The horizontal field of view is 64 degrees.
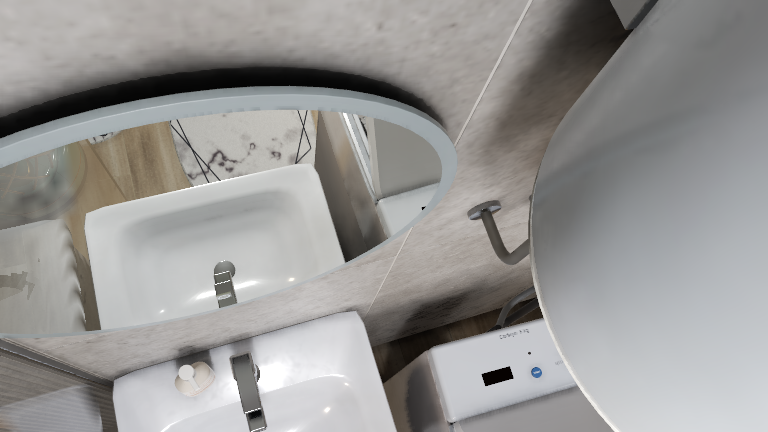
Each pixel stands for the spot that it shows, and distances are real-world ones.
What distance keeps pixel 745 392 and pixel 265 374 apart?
1141mm

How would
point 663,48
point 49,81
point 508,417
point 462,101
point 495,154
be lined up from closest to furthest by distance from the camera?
point 663,48, point 49,81, point 462,101, point 495,154, point 508,417

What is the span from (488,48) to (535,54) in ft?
0.202

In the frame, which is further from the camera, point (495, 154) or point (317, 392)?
point (317, 392)

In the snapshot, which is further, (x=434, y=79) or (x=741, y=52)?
(x=434, y=79)

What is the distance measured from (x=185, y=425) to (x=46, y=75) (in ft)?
3.498

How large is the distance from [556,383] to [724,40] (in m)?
1.209

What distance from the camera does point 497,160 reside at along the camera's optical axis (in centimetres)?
79.8

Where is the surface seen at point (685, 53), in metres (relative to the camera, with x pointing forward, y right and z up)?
(0.318, 0.157, 0.084)

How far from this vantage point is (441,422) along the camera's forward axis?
4.625ft

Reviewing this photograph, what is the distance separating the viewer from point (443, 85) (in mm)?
564

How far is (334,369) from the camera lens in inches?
53.64

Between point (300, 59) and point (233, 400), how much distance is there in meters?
1.028

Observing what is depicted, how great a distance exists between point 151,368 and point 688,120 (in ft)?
4.095

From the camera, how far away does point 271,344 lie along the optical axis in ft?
4.470

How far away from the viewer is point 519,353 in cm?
139.2

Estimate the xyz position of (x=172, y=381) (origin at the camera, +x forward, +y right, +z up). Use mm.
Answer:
(1307, -452, -354)

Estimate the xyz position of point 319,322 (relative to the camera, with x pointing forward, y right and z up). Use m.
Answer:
(1.390, -0.147, -0.242)

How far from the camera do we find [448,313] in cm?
203.5

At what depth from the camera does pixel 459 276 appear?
4.844 feet

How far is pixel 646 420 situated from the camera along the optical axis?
42.2 centimetres

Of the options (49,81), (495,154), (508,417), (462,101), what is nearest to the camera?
(49,81)

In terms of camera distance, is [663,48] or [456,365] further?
[456,365]
